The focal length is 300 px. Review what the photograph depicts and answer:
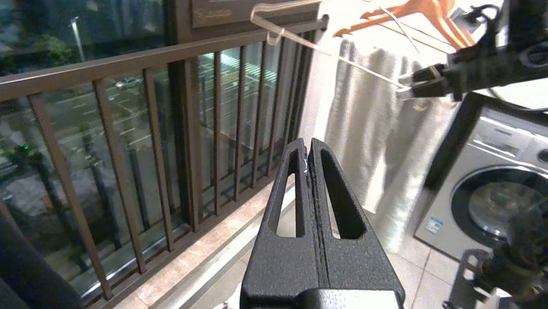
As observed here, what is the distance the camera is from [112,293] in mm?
1023

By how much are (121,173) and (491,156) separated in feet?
5.052

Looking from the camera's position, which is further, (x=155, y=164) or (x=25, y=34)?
(x=155, y=164)

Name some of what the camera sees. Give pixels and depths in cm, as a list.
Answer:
- washing machine [505, 194]: 141.7 cm

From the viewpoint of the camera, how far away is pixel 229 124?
1.196 metres

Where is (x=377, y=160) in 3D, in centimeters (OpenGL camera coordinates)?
(35.1, -2.0, -101.9)

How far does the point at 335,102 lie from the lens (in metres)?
1.007

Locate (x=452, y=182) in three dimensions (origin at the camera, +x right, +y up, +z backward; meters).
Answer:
(0.926, -0.146, -1.528)

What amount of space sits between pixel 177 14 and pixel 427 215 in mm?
1594

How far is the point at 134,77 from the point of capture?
814 mm

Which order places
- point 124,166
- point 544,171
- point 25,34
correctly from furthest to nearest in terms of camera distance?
point 544,171 > point 124,166 > point 25,34

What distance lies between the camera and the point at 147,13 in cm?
80.4

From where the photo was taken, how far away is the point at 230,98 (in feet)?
3.730

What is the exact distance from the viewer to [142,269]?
109.8cm

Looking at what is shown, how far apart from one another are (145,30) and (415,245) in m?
1.731

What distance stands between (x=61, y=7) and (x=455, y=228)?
1.871 metres

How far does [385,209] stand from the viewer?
1064 mm

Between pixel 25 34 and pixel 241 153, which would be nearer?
pixel 25 34
